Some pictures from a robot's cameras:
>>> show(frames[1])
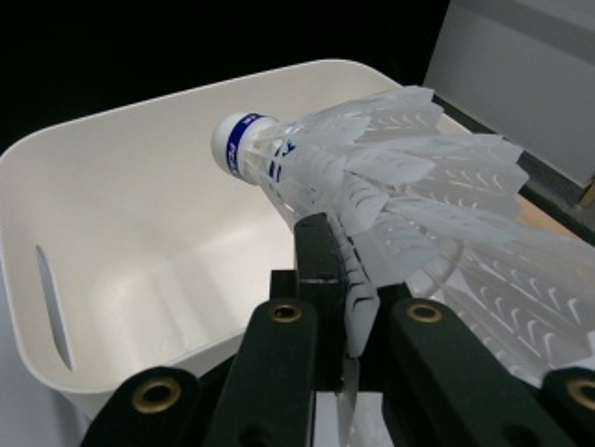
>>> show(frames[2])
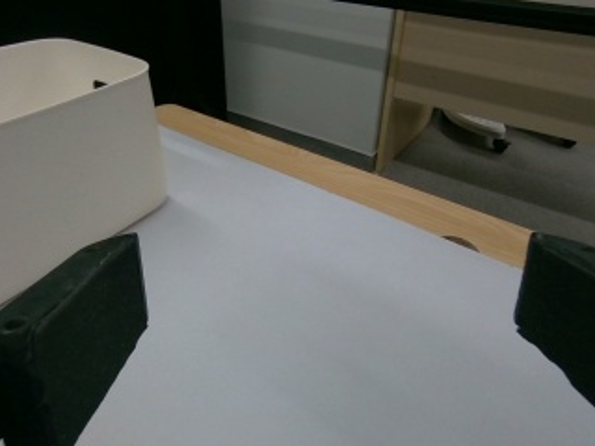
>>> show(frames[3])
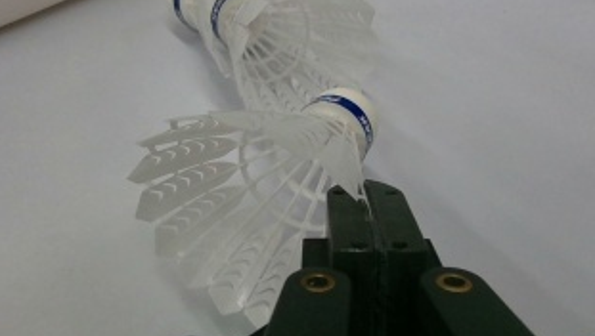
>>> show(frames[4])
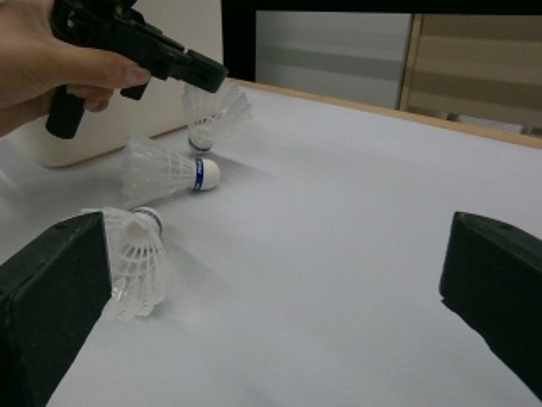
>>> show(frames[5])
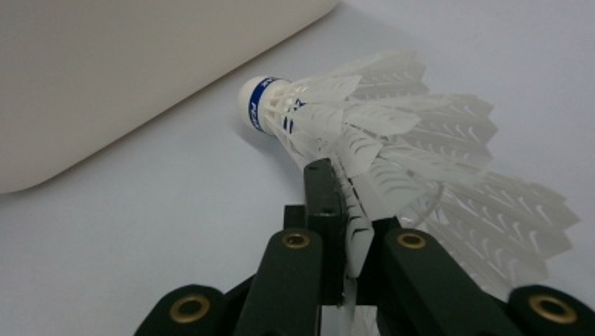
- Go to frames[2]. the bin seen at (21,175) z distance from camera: 29.6 centimeters
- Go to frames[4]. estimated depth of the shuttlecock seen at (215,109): 32.5 centimeters
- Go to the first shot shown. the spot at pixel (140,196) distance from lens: 30.3 centimeters
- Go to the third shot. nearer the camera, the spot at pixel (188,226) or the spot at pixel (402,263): The spot at pixel (402,263)
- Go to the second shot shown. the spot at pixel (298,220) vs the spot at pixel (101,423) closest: The spot at pixel (101,423)
